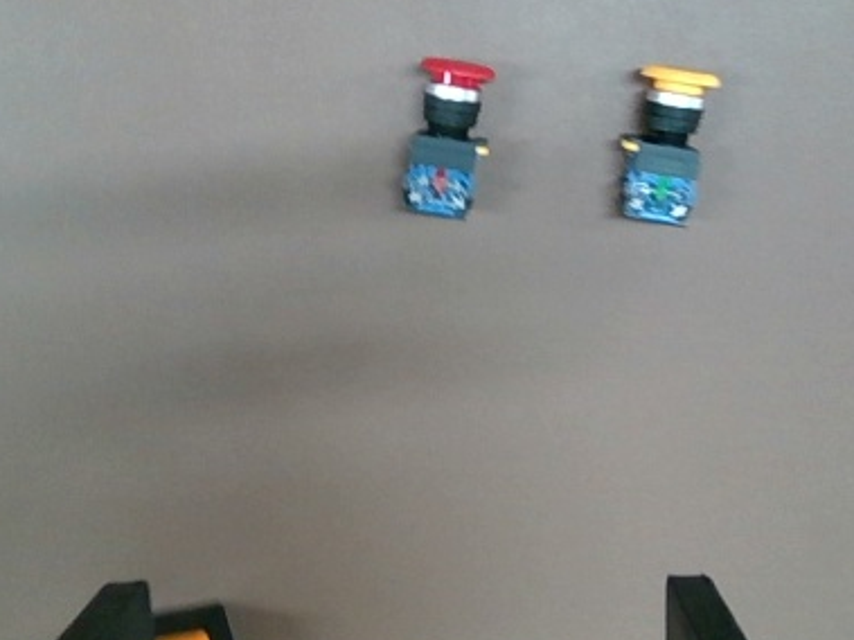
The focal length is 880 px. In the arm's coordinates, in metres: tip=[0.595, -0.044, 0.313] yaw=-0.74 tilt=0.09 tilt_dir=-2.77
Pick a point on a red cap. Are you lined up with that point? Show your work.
Red cap: pixel (449, 70)
Spot straight below the gripper: (465, 271)
Offset right in the picture: about -0.004 m
Offset up in the picture: about 0.106 m
Picture right, in the arm's axes = (cos(yaw), sin(yaw)) = (cos(-0.74), sin(-0.74)) = (0.738, -0.674)
Picture up, in the arm's axes = (-sin(yaw), cos(yaw)) = (0.674, 0.738)
Move = offset right * picture right + offset up * picture up = -0.004 * (0.738, -0.674) + 0.106 * (0.674, 0.738) = (0.068, 0.081) m
Target = tip + move = (0.595, -0.044) + (0.068, 0.081) = (0.663, 0.037) m
Length of the move = sqrt(0.068^2 + 0.081^2) = 0.106 m
Lined up (within 0.02 m)? 0.106 >= 0.02, so no
